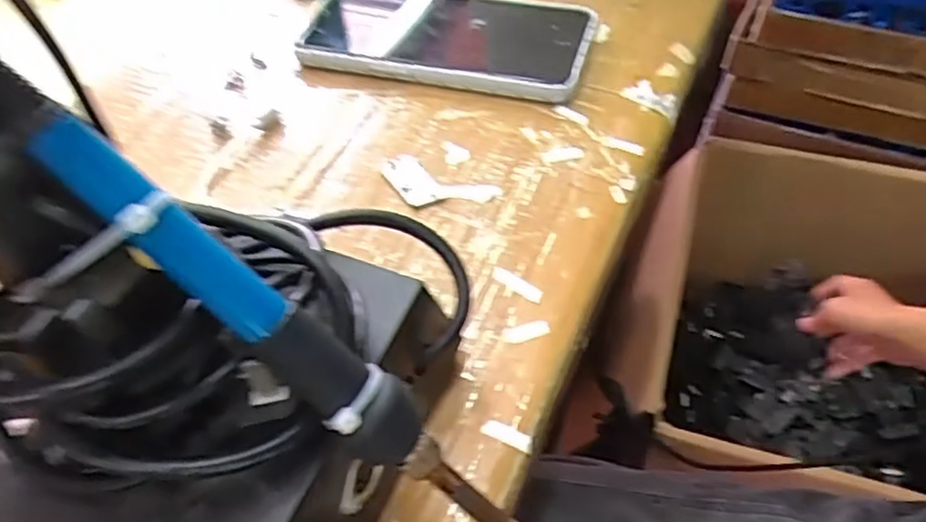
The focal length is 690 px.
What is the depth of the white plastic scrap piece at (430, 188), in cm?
33.1
